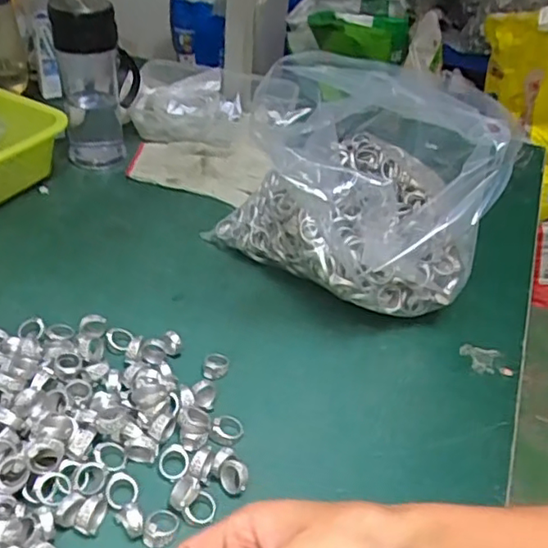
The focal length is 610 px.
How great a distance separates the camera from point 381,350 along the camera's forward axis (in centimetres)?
52.7

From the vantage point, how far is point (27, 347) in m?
0.475

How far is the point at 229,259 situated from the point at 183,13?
209.0 centimetres

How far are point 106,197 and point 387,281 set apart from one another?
0.355 m

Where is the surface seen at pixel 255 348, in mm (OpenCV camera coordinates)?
(-16, 63, 517)

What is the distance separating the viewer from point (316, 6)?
7.459 ft

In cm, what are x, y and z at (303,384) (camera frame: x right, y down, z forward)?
(2.4, 9.0, 49.4)

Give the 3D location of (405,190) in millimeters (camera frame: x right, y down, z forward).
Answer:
(129, -82, 599)

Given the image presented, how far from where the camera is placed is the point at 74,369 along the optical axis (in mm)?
471

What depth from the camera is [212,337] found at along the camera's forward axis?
20.63 inches

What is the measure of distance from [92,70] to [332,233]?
16.53 inches

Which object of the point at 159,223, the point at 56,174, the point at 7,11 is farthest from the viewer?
the point at 7,11

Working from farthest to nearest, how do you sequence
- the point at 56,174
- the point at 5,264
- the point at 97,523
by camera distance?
the point at 56,174, the point at 5,264, the point at 97,523

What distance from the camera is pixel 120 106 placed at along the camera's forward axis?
77.5 cm

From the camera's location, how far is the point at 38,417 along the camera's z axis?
0.420 m

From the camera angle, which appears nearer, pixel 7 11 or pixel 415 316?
pixel 415 316

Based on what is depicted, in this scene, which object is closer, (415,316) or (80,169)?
(415,316)

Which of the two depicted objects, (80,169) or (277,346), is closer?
(277,346)

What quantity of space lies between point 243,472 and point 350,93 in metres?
0.316

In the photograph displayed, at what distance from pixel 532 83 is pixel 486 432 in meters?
1.469

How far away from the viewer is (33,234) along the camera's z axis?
2.065ft

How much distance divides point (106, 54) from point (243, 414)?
1.613 ft

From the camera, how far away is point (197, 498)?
40.3 cm
